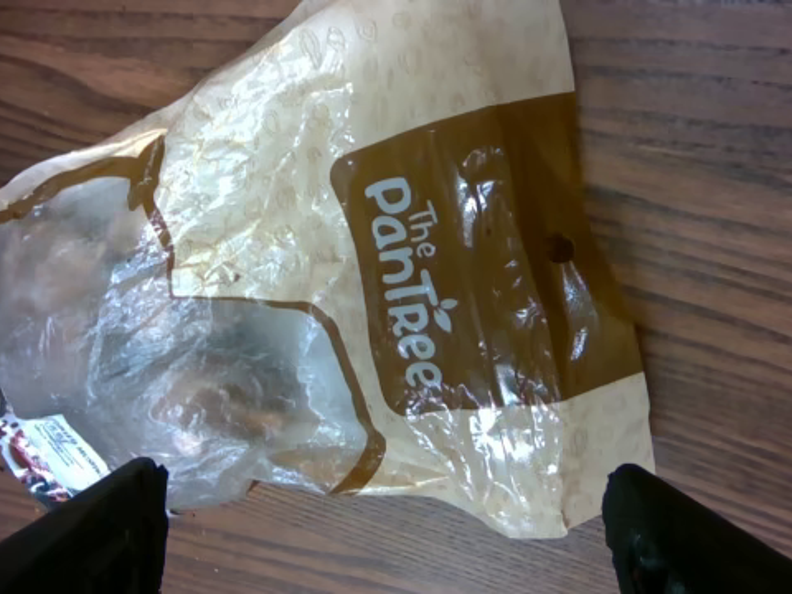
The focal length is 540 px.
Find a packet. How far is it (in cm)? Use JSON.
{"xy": [281, 294], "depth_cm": 14.1}
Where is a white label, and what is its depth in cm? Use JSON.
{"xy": [71, 459], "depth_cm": 16.7}
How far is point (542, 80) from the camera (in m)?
0.126
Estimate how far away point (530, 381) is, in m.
0.134
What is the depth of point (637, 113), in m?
0.125
